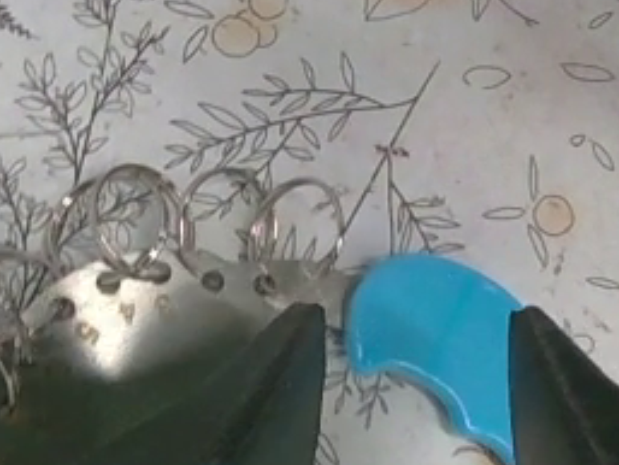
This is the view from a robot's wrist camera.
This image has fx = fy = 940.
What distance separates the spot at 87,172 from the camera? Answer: About 0.184 m
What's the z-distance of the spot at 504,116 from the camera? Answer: About 0.200 m
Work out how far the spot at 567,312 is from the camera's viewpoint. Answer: About 0.195 m
